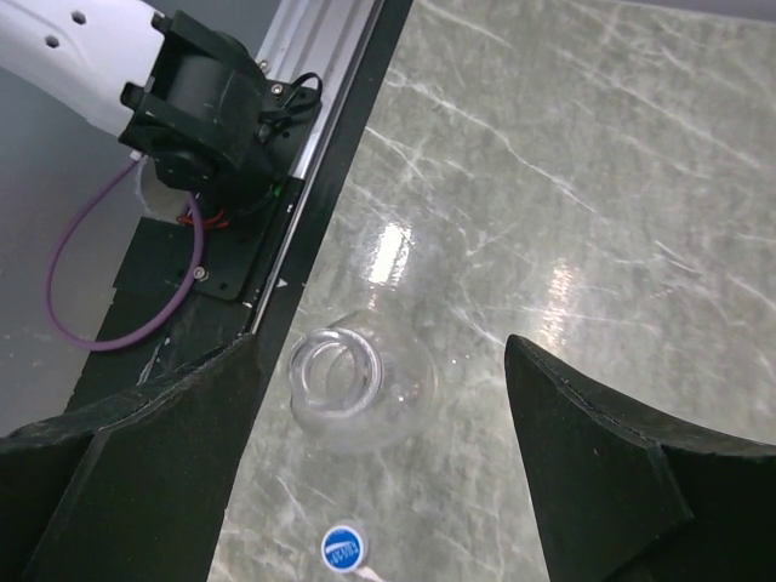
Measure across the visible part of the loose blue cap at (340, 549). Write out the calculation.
Physical size ≈ 3.1 cm
Opposite edges: (321, 549), (366, 549)
Size in pixels = 366 - 321 = 45 px
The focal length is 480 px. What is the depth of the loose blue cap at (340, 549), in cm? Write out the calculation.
Distance from the camera = focal length * physical size / size in pixels = 480 * 3.1 / 45 = 33.1 cm
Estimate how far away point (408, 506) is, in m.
0.33
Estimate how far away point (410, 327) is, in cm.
36.6
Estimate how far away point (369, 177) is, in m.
0.40
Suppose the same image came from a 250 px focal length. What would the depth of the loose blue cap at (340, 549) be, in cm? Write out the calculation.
Distance from the camera = focal length * physical size / size in pixels = 250 * 3.1 / 45 = 17.2 cm
